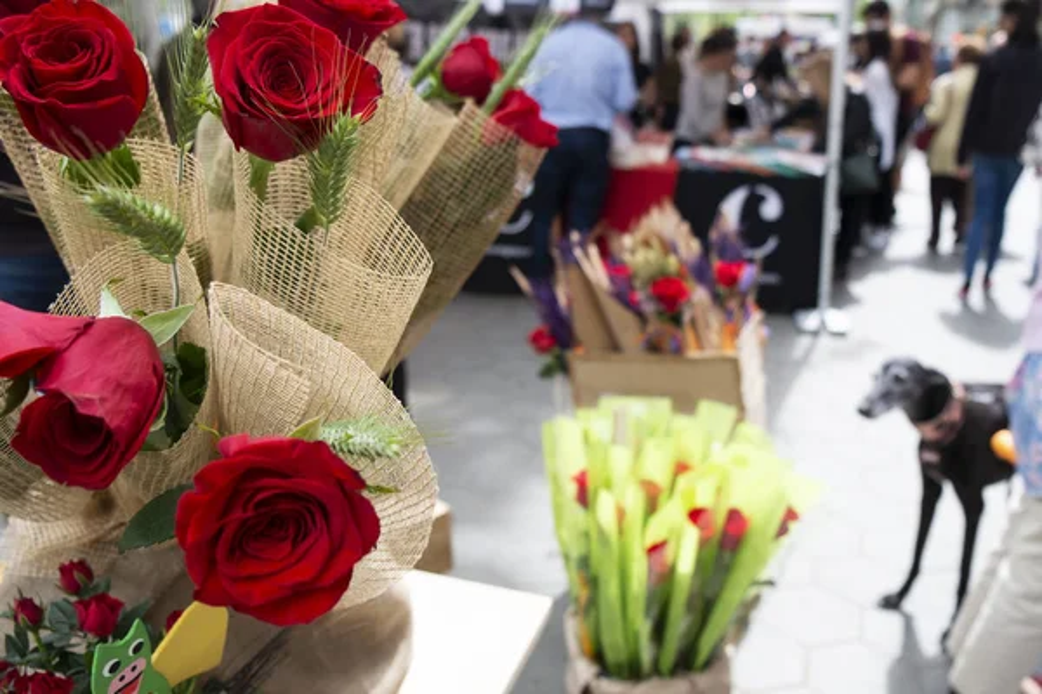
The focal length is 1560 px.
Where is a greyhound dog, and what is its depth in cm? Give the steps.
Location: (943, 450)
Edges: (935, 370), (957, 611)
Apparent size = sqrt((957 - 935)^2 + (611 - 370)^2) = 242 px
Real size: about 76.2 cm
Distance = focal length * real size / apparent size = 1560 * 76.2 / 242 = 491.2 cm
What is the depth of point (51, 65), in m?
2.900
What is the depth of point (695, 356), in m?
4.859
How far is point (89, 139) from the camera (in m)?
2.917
